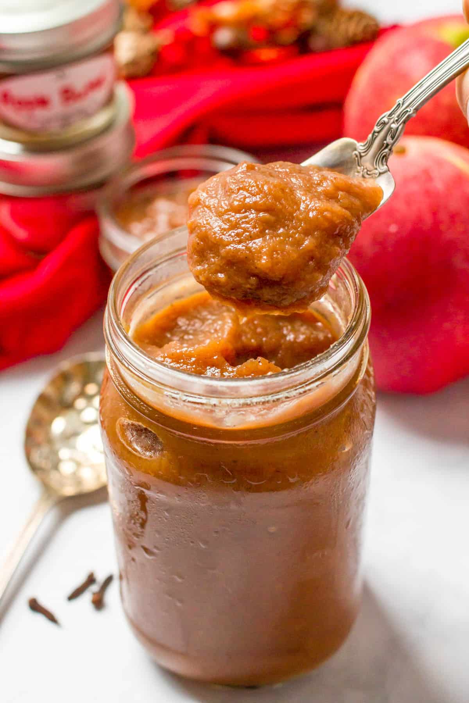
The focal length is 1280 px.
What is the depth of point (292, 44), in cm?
64.7
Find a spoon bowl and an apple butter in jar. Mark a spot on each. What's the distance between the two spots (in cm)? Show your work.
Spoon bowl: at (68, 430), depth ≈ 50.7 cm
Apple butter in jar: at (237, 470), depth ≈ 38.2 cm
Gap across the image ≈ 6.7 cm
Depth gap = 50.7 − 38.2 = 12.5 cm
Distance = √(gap across the image² + depth gap²) = √(6.7² + 12.5²) = 14.2 cm
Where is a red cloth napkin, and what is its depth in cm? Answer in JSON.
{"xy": [246, 99], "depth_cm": 61.3}
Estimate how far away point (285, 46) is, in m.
0.644
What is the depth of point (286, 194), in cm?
38.0
